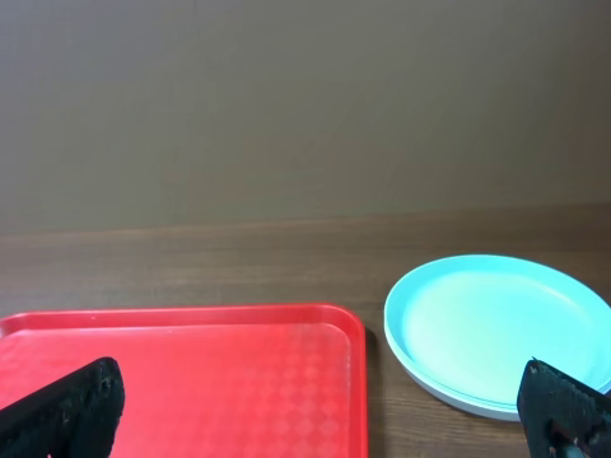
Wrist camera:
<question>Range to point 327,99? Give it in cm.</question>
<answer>about 55.8 cm</answer>
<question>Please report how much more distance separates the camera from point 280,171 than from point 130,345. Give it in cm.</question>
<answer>about 20.2 cm</answer>
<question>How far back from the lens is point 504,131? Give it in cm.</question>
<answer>about 54.4 cm</answer>
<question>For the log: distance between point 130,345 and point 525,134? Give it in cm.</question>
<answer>about 54.3 cm</answer>
